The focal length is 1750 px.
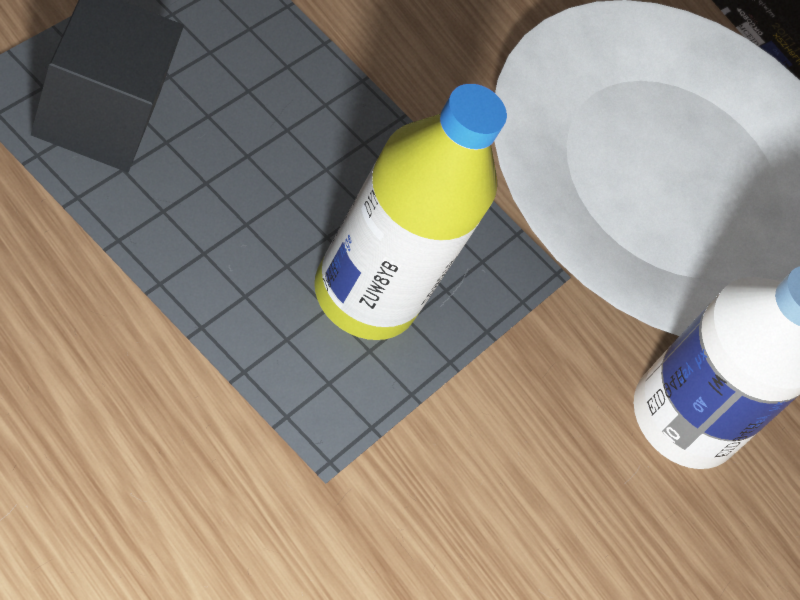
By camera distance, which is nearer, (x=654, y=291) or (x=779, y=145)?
(x=654, y=291)

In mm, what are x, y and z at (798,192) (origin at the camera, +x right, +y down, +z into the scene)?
(258, -70, 1134)

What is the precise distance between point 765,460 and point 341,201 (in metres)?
0.291

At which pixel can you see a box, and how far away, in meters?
(106, 80), 0.925 meters

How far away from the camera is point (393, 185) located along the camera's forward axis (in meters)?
0.877

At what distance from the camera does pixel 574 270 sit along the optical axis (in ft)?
3.365

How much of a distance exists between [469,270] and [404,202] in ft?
0.513

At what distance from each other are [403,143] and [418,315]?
0.147 meters

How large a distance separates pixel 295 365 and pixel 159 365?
75mm

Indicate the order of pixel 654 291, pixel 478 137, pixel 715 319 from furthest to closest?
pixel 654 291 > pixel 715 319 > pixel 478 137

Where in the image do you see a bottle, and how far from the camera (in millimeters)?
(412, 216), 879 millimeters

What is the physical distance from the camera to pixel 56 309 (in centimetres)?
92.3

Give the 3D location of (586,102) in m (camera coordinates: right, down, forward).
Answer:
(0.119, -0.126, 1.118)

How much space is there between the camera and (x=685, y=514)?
0.987 m

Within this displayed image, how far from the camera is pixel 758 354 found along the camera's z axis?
0.920 meters

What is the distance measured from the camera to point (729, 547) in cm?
98.6

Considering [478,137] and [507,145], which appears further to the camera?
[507,145]

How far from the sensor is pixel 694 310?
104.7 centimetres

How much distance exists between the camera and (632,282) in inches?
41.10
